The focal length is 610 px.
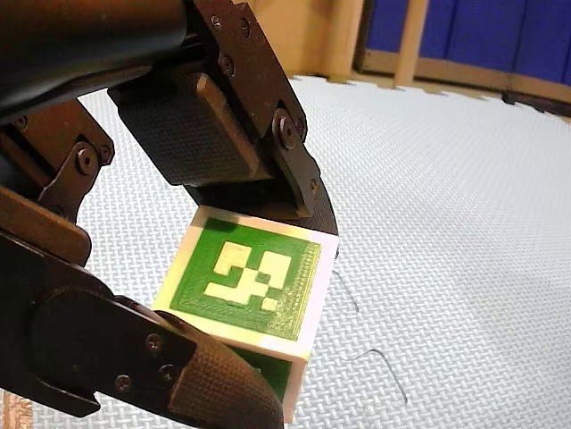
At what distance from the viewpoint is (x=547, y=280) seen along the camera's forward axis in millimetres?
306

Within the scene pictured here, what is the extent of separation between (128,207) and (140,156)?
6.1 centimetres

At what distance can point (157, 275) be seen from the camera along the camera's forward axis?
0.885 feet

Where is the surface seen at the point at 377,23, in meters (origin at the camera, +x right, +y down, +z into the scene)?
(0.499, -0.870, 2.239)

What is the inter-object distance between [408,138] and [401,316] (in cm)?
22.8

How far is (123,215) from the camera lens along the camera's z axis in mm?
308

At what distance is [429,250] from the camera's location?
0.32 m

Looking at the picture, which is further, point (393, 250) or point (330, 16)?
point (330, 16)

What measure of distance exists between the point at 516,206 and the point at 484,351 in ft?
0.55

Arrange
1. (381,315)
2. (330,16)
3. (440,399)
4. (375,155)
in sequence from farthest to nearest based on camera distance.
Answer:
1. (330,16)
2. (375,155)
3. (381,315)
4. (440,399)

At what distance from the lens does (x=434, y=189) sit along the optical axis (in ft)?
1.25

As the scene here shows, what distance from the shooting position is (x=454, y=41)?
2.36 meters

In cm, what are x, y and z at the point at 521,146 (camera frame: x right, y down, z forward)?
(24.3, -8.6, 49.0)

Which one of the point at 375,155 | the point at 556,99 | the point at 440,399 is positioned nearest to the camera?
the point at 440,399

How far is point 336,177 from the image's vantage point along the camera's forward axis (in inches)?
14.83

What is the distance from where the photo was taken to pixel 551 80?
253.0 centimetres

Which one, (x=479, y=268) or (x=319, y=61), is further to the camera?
(x=319, y=61)

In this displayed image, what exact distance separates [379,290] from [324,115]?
22.3cm

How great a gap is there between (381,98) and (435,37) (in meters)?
2.06

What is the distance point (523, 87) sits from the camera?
2526 millimetres

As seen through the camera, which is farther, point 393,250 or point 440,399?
point 393,250

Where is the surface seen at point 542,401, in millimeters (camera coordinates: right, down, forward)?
(126, 70, 225)

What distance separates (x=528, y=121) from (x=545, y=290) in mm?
341
